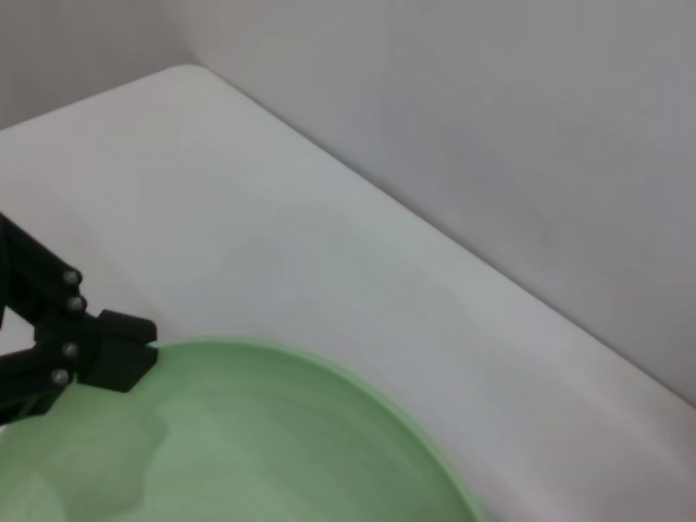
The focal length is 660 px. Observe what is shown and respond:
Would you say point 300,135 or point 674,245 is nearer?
point 674,245

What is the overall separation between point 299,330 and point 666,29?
244 millimetres

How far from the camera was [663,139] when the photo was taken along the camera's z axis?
31.3 centimetres

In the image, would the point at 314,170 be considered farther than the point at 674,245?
Yes

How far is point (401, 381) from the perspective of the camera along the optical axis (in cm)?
37.4

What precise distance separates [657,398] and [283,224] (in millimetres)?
256

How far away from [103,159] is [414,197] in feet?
0.764

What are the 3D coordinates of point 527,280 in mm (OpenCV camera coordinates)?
(112, 11, 429)

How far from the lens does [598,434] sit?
0.357 m

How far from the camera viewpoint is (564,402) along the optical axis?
36.9 cm

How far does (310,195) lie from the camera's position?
47.8 cm

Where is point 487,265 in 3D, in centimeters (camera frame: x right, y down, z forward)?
(8.9, 0.2, 44.2)

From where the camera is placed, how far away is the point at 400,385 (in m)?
0.372

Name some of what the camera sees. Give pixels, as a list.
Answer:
- plate (251, 446)

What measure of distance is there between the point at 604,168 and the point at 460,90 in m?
0.095

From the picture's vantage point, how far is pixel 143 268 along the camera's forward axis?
0.419 meters

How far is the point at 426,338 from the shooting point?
1.296 feet
